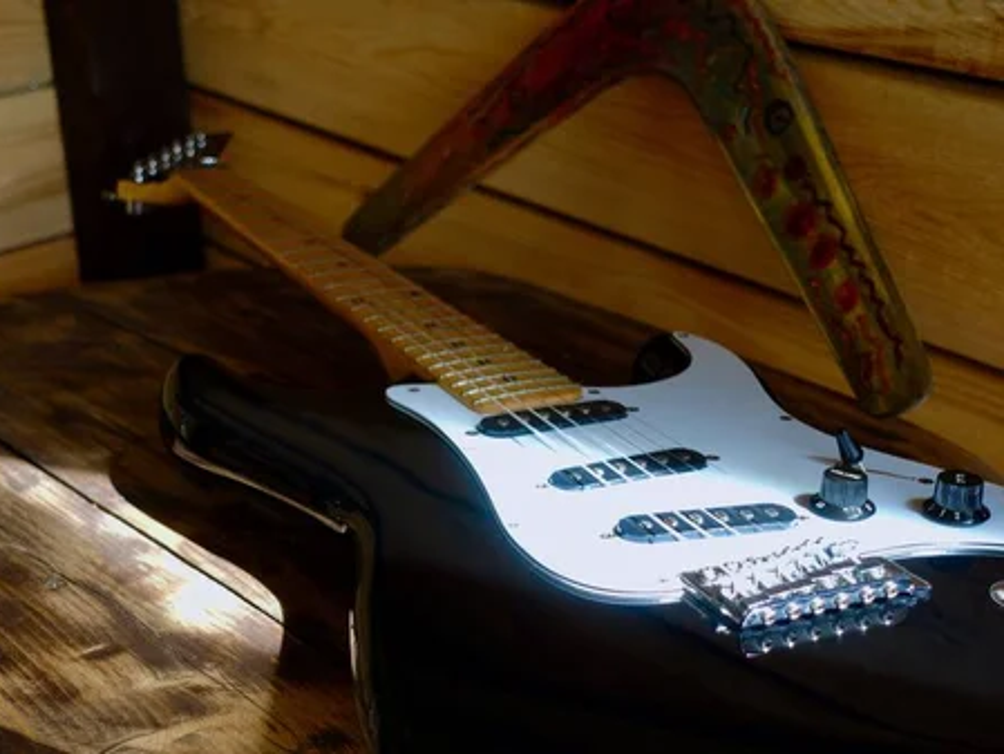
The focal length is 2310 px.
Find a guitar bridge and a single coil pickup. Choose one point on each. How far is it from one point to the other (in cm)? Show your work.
Guitar bridge: pixel (803, 594), depth ≈ 80.4 cm
Single coil pickup: pixel (705, 522), depth ≈ 85.7 cm
Gap in the image plane ≈ 3.4 cm
Depth gap = 85.7 − 80.4 = 5.3 cm
Distance = √(gap in the image plane² + depth gap²) = √(3.4² + 5.3²) = 6.3 cm
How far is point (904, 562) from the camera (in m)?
0.837
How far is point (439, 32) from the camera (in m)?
1.206
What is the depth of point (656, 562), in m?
0.831
